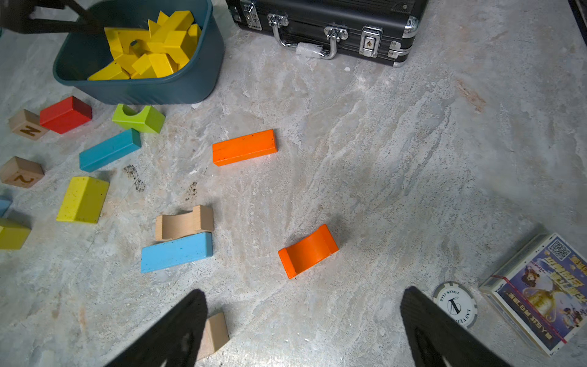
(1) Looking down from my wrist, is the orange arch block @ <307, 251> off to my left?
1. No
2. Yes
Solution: 1
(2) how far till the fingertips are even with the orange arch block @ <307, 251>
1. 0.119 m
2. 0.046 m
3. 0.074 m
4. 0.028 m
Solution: 1
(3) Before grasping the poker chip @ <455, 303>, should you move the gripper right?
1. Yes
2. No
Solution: 1
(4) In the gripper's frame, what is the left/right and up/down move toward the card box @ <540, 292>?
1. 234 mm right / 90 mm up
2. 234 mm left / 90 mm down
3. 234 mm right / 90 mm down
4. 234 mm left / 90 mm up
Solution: 3
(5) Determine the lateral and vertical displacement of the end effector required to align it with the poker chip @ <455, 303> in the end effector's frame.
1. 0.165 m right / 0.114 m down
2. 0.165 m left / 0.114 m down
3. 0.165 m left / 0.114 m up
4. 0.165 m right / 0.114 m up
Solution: 1
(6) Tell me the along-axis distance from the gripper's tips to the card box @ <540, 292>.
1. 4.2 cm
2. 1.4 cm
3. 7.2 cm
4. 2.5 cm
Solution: 3
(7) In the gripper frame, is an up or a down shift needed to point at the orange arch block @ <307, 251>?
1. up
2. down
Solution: 2
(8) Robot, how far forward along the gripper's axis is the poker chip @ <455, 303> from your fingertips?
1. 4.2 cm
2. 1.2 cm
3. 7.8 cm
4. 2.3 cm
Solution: 3
